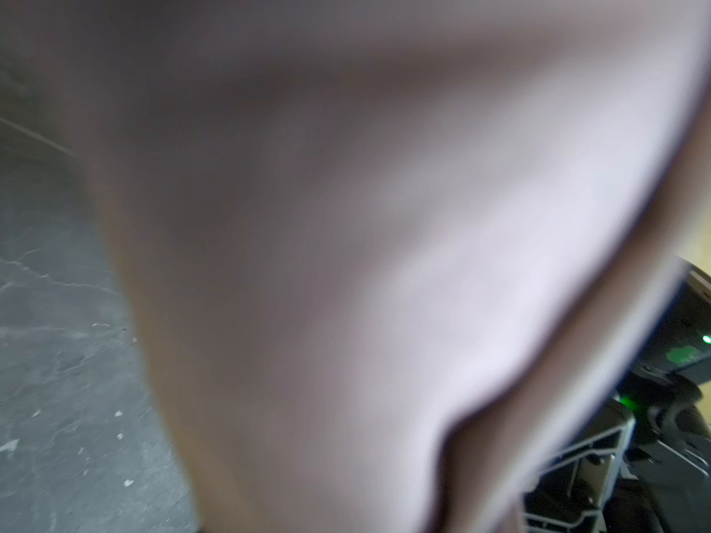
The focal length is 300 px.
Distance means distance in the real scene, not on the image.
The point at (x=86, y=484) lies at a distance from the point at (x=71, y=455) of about 26 mm.
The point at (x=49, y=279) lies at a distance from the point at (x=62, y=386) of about 81 mm.
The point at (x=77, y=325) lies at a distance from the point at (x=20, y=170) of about 127 mm.
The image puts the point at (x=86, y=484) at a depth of 227 mm.
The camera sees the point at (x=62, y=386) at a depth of 224 mm.
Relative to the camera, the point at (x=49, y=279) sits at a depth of 228 mm.
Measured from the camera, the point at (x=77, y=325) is 238 mm away.
